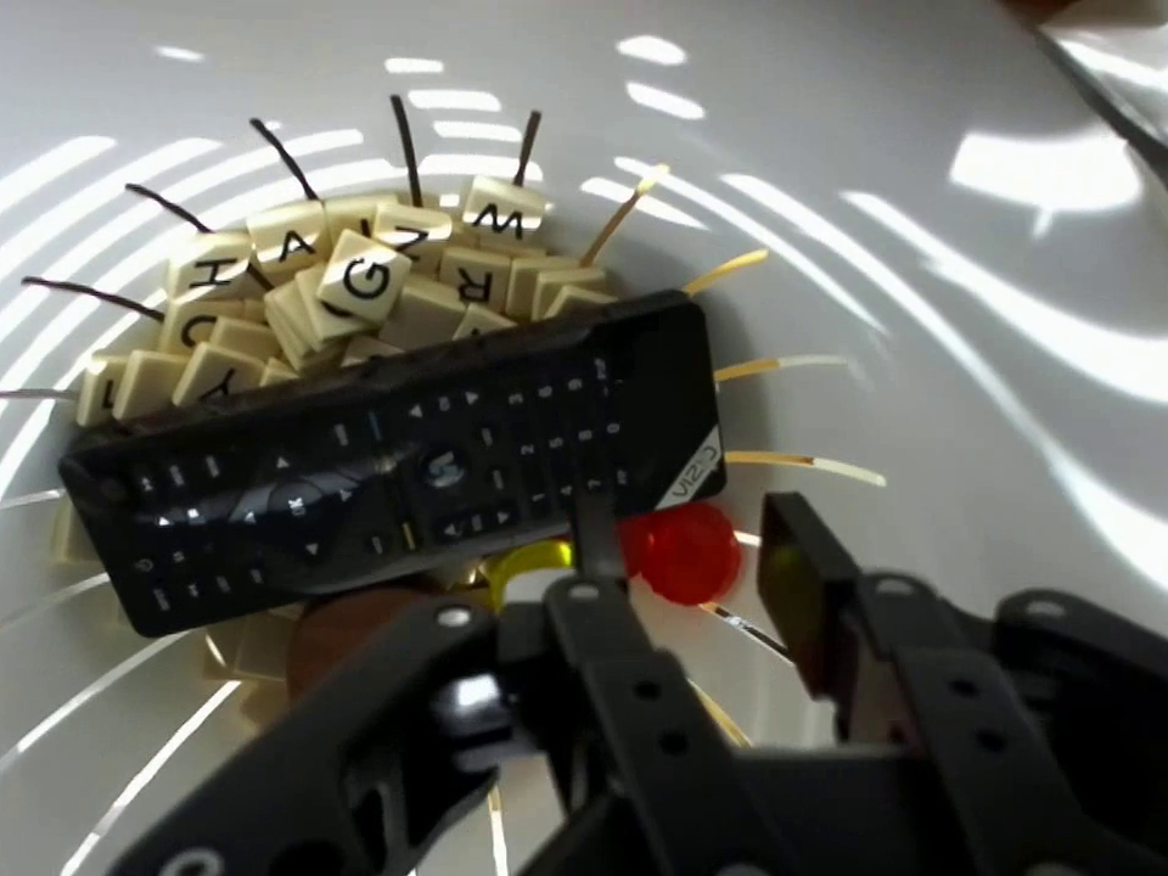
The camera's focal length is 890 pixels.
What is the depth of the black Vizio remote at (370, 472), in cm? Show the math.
True size ≈ 15.8 cm
Edges: (89, 538), (716, 391)
Apparent size = √((716 - 89)² + (538 - 391)²) = 644 px
Depth = focal length · true size / apparent size = 890 · 15.8 / 644 = 21.8 cm
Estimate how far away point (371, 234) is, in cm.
22.6
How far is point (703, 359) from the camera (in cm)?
22.1
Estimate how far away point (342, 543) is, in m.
0.225
